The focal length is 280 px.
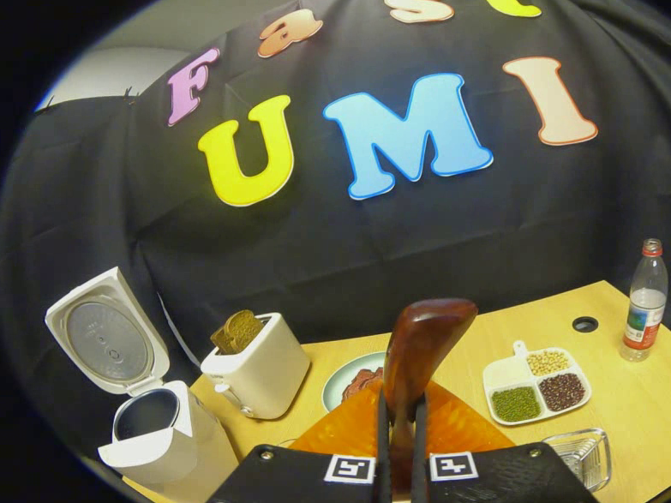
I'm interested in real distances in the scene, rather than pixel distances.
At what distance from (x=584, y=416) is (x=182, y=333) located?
114.7 cm

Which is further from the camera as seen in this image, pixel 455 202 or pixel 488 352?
pixel 455 202

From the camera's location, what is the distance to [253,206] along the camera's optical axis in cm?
69.9

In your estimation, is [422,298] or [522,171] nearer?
[522,171]

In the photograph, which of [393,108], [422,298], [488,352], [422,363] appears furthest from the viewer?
[422,298]

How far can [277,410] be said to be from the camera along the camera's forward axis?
43.2cm

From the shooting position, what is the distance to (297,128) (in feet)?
2.05

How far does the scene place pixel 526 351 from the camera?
354 millimetres

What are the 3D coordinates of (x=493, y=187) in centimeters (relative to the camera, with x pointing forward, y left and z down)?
(51.6, -33.7, -16.7)

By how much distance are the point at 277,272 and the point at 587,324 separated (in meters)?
0.74

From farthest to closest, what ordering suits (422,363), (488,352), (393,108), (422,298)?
(422,298)
(393,108)
(488,352)
(422,363)

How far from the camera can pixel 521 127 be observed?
45.7cm

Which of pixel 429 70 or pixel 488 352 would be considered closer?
pixel 488 352

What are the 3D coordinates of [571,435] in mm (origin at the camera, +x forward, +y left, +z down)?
(163, -269, 263)

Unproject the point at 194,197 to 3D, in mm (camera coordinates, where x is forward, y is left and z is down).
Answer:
(735, 432, -182)

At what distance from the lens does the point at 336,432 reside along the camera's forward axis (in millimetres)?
86

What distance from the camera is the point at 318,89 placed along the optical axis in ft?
1.94

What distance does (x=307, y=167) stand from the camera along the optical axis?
2.103ft

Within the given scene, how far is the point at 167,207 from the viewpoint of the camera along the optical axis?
2.524 feet

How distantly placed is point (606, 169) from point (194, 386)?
1.30m

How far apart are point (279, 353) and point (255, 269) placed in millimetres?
311

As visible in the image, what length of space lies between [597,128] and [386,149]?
548 mm

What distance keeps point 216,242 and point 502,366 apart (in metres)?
0.77
